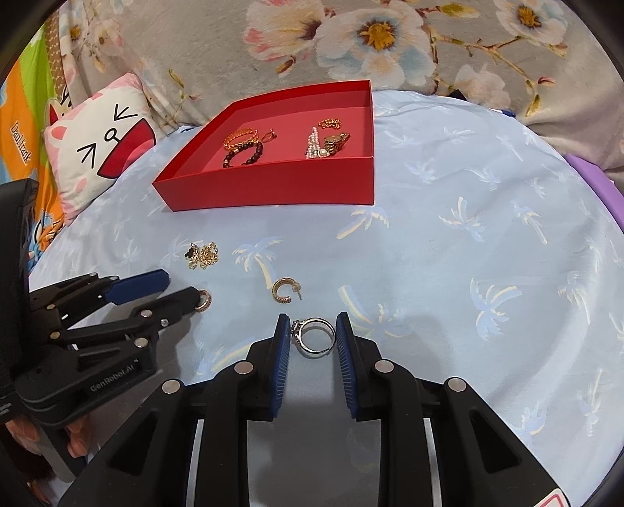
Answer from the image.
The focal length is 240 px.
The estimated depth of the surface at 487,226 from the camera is 16.6 centimetres.
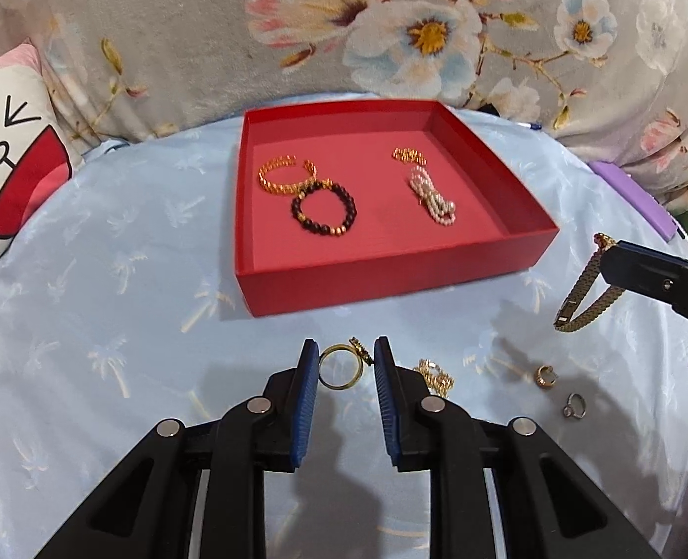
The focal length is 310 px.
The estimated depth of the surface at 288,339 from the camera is 18.9 centimetres.
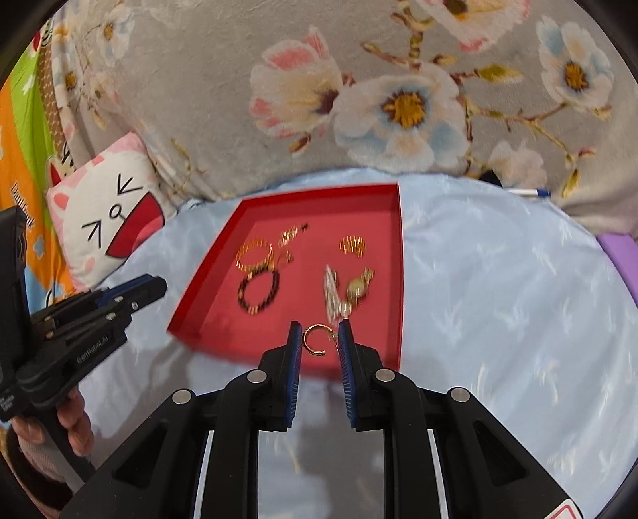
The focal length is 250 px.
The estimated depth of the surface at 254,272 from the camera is 32.5 centimetres.
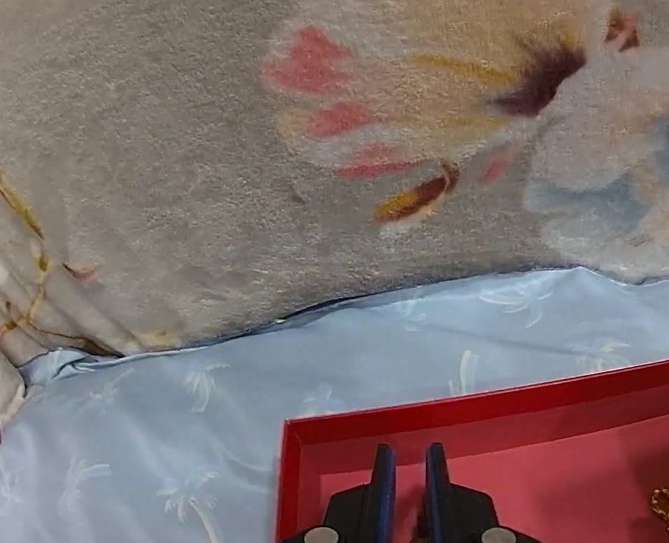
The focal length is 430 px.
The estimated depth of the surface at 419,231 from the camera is 26.9 centimetres.
